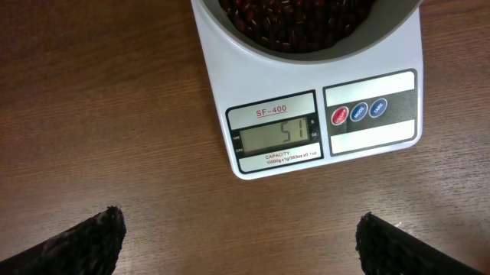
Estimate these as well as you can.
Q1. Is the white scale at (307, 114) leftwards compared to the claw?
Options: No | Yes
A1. No

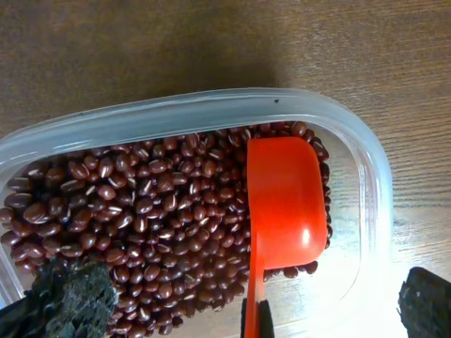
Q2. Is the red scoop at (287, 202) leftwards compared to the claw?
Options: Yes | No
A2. No

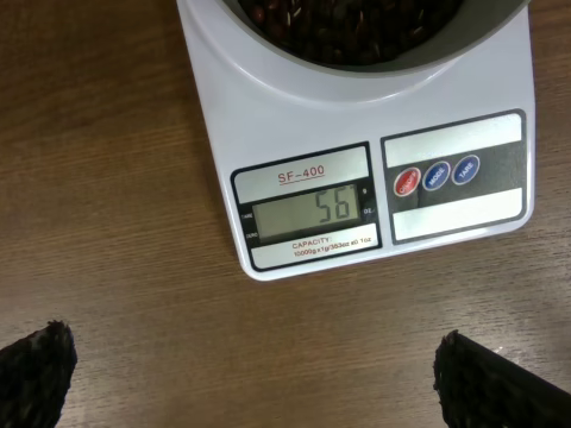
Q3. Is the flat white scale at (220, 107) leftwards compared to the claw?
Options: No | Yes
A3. Yes

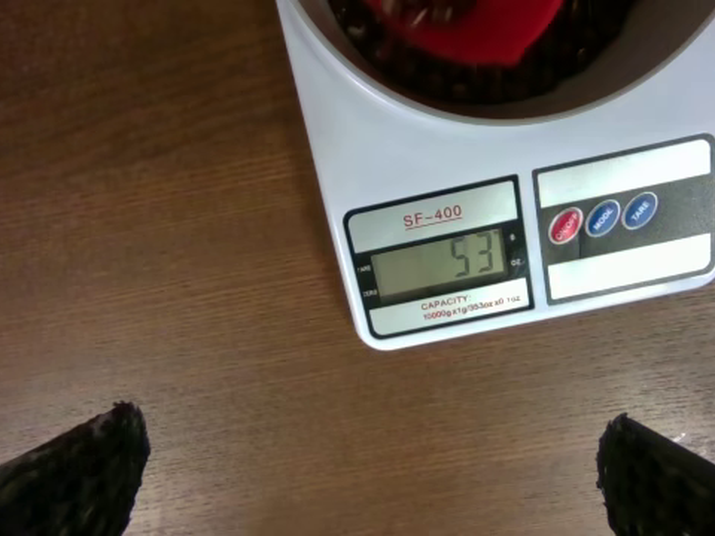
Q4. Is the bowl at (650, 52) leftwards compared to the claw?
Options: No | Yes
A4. No

